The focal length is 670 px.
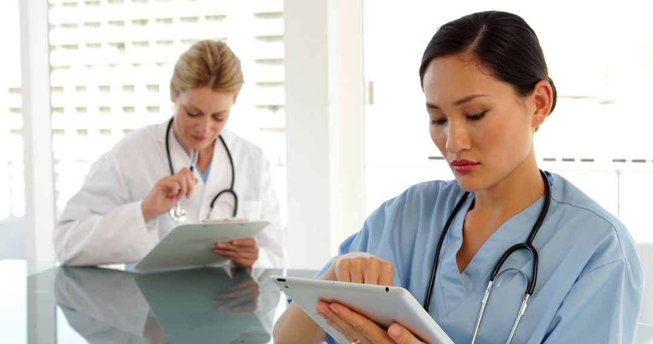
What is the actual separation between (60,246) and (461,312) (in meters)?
1.49

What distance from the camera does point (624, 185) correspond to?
2.89m

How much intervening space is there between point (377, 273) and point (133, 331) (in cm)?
62

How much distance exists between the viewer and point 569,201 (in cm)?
118

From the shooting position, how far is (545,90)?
45.9 inches

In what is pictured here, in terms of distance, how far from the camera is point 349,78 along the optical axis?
125 inches

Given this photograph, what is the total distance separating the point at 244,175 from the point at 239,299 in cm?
83

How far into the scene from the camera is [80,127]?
3768 millimetres

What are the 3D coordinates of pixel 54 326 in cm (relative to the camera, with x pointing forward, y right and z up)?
(150, -61, -35)

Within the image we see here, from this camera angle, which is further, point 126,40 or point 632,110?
point 126,40

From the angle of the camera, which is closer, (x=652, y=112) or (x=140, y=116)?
(x=652, y=112)

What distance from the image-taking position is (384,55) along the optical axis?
317 cm

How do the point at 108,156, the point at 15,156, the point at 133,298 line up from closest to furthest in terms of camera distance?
the point at 133,298
the point at 108,156
the point at 15,156

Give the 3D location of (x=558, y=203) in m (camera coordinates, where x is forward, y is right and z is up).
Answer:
(1.18, 0.41, -0.05)

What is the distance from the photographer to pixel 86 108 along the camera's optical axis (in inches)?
147

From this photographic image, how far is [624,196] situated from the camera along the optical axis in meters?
2.91

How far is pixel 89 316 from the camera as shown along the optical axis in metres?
1.58

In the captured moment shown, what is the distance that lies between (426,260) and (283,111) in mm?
2115

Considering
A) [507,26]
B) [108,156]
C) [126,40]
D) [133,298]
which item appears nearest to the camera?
[507,26]

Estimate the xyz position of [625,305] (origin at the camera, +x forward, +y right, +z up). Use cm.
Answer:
(104, 46, -21)

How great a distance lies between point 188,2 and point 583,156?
205cm

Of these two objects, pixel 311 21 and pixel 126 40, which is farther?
pixel 126 40

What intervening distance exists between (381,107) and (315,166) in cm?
43
